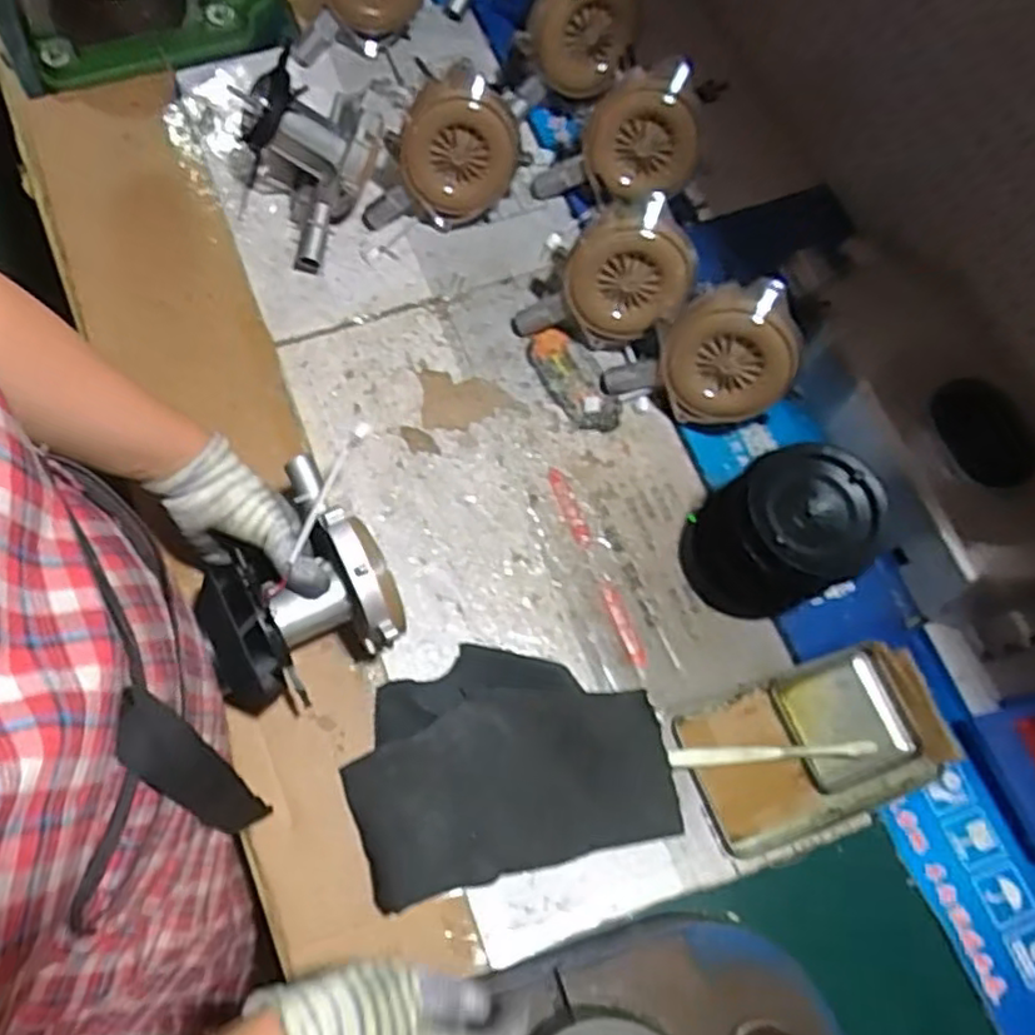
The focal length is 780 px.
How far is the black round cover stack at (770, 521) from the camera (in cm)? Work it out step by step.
Edges: (686, 580), (881, 484)
Real size: about 16.9 cm
Size in pixels = sqrt((881 - 686)^2 + (580 - 484)^2) = 217 px
Distance = focal length * real size / size in pixels = 780 * 16.9 / 217 = 60.7 cm
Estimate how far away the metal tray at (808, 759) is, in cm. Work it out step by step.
Edges: (700, 797), (931, 696)
Real size: about 19.7 cm
Size in pixels = sqrt((931 - 700)^2 + (797 - 696)^2) = 252 px
Distance = focal length * real size / size in pixels = 780 * 19.7 / 252 = 61.0 cm
